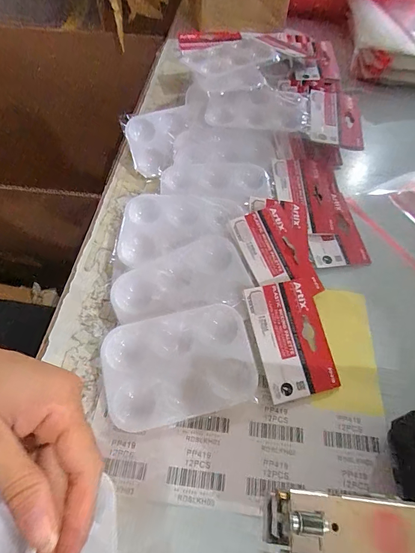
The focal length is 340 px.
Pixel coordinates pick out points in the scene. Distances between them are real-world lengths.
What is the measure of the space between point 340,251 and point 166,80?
424mm

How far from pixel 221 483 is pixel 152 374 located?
0.097 metres

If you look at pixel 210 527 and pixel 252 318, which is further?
pixel 252 318

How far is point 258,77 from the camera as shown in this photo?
44.2cm

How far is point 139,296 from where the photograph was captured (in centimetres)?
31.0

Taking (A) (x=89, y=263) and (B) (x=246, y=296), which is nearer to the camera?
(B) (x=246, y=296)

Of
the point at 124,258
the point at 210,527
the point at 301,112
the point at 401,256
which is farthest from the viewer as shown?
the point at 301,112

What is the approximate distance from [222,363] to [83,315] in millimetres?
147

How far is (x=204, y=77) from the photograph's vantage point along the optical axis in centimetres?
44.4

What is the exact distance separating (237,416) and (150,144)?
0.340 meters

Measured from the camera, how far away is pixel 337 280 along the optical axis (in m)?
0.362

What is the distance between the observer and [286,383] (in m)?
0.288

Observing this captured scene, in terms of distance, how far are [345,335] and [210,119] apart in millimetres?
296

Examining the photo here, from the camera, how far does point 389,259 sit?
1.233ft

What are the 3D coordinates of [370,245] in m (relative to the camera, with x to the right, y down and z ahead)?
(0.185, -0.035, 0.385)

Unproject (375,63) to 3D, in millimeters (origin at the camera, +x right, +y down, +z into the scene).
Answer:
(261, -333, 529)

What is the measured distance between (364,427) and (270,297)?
131mm

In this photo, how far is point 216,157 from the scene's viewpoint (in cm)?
40.2

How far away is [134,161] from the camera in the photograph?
0.442 metres

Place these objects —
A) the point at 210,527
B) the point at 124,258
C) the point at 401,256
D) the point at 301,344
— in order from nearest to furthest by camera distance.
the point at 210,527 < the point at 301,344 < the point at 124,258 < the point at 401,256

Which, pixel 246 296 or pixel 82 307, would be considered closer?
pixel 246 296

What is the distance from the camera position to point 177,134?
1.388 ft

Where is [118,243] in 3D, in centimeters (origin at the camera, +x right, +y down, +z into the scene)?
(-9.0, -3.3, 34.1)
